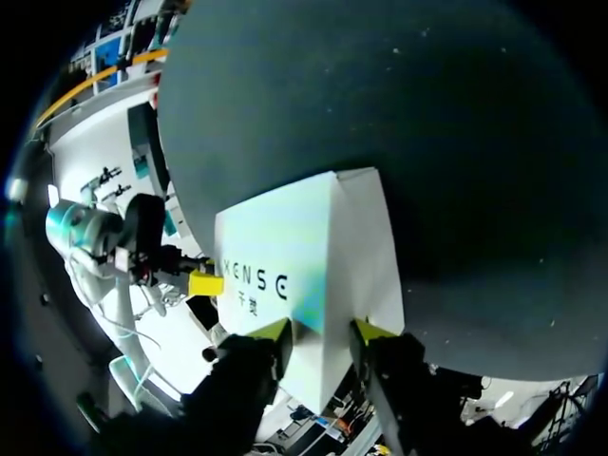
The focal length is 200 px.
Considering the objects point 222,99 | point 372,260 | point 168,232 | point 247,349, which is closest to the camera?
point 247,349

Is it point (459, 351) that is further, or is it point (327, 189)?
point (459, 351)

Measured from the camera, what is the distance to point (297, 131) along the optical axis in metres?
0.138

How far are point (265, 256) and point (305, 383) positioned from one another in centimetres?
8.7

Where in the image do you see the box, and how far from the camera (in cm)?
(304, 257), 10.3 cm

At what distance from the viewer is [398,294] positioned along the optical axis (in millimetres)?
138

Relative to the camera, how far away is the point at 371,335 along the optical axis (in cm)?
8.5

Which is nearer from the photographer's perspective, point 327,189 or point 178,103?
point 327,189

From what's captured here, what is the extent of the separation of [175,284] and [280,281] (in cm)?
14.0

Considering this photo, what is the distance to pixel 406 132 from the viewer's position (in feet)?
0.298

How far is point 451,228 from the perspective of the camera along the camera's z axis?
9.9 centimetres

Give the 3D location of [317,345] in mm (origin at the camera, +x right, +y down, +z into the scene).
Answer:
(0, 53, 95)

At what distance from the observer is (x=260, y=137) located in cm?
16.6

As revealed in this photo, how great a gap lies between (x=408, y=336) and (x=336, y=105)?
13.9 cm

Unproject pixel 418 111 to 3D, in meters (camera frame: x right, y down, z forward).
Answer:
(0.054, -0.070, 0.079)

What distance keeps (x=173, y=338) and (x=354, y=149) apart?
361.9cm

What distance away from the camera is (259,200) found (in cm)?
14.0

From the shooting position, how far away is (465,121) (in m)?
0.065
